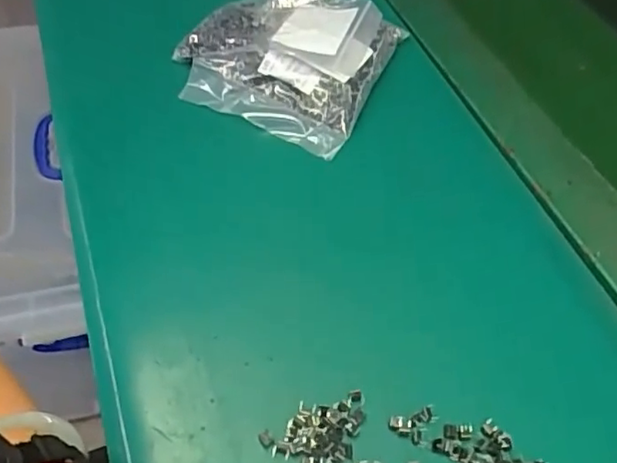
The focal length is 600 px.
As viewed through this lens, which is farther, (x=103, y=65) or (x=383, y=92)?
(x=103, y=65)

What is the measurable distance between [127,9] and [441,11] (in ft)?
1.435

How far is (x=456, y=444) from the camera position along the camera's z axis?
301 millimetres

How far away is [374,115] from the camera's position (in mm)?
459

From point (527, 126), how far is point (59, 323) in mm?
570

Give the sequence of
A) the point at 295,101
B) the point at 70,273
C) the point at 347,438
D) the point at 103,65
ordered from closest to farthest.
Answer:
the point at 347,438
the point at 295,101
the point at 70,273
the point at 103,65

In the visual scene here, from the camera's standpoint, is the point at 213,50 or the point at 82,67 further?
the point at 82,67

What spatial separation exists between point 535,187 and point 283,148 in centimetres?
18.4

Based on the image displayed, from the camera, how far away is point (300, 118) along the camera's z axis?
44.4cm

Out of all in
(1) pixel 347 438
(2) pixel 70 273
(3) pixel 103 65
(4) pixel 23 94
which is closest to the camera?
(1) pixel 347 438

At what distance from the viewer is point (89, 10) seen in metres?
0.833

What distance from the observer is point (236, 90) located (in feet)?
1.494

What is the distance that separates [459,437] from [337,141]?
0.725 feet

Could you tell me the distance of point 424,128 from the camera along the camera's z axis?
1.472 ft

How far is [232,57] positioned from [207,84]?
0.028 meters

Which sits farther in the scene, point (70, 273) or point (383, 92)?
point (70, 273)

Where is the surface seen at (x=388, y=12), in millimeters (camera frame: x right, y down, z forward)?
(73, -200, 560)

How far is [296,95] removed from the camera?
1.474 ft

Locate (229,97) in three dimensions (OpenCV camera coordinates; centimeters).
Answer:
(-5.9, -9.9, 44.9)

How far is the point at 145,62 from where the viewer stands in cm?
85.3

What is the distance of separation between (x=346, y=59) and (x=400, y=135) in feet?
0.226

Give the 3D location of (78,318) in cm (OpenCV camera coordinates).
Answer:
(-27.8, 10.5, 71.8)

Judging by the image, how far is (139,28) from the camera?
0.841 metres
